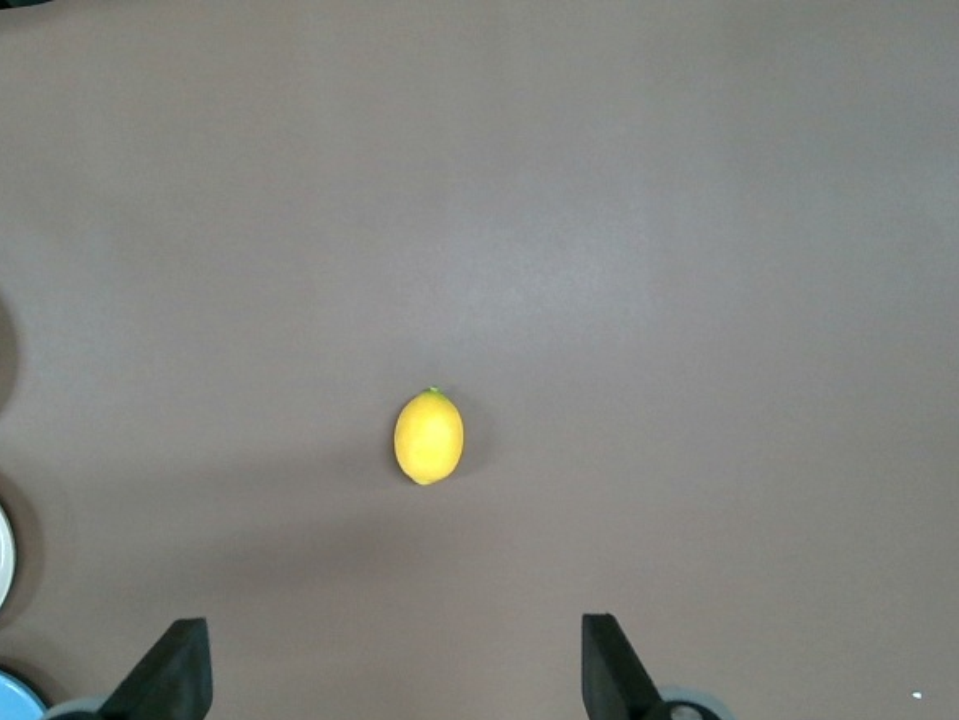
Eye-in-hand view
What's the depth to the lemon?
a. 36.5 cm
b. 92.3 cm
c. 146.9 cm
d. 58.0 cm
d

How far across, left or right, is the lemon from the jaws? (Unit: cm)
0.6 cm right

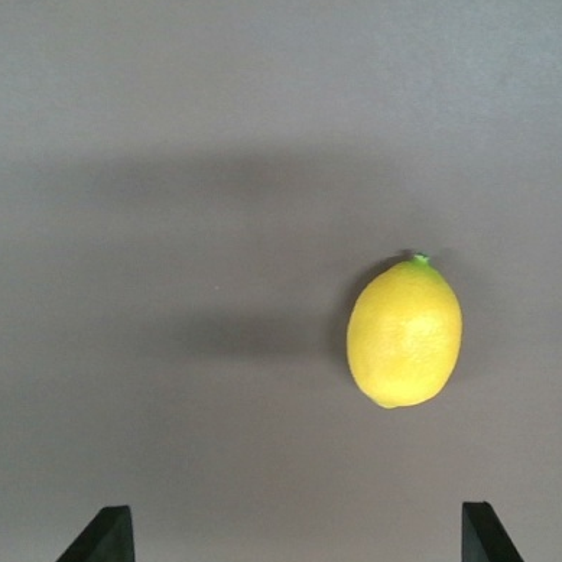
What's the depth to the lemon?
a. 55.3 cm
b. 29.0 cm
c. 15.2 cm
b

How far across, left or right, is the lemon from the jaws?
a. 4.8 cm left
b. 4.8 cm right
b

